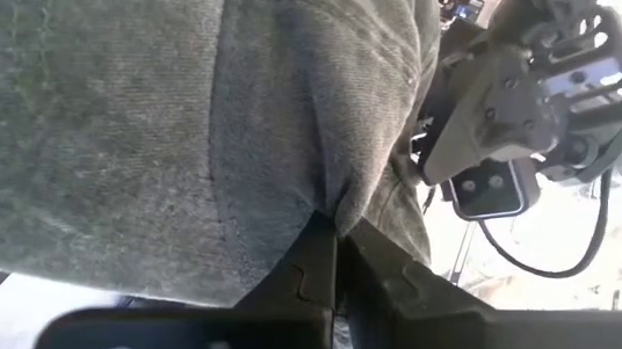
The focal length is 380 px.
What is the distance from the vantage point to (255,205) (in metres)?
0.117

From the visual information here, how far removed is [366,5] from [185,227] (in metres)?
0.088

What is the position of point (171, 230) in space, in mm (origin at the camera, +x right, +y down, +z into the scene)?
(-44, 18, 117)

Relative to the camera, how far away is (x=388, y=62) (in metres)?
0.114

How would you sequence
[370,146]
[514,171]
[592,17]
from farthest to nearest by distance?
1. [514,171]
2. [592,17]
3. [370,146]

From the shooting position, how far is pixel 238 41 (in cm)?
11.3

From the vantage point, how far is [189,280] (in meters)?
0.123

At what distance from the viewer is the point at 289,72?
0.364ft

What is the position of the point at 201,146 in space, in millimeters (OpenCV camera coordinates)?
(-35, -9, 117)

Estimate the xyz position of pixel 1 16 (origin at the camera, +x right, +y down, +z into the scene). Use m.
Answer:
(-0.092, -0.047, 0.105)

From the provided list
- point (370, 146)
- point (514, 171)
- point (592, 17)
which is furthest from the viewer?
point (514, 171)

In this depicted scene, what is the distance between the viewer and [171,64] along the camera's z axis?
112mm

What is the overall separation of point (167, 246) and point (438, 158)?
140 mm

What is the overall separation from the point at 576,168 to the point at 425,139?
0.297 feet

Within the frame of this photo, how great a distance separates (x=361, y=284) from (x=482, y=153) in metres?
0.159

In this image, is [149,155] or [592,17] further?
[592,17]

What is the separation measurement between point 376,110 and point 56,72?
0.097 metres

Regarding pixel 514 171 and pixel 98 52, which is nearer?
pixel 98 52

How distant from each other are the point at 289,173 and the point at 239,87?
0.100 feet

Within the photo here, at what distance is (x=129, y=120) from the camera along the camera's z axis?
4.40 inches

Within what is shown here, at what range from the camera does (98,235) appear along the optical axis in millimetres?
118

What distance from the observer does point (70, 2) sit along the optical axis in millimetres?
108

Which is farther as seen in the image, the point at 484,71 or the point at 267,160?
the point at 484,71
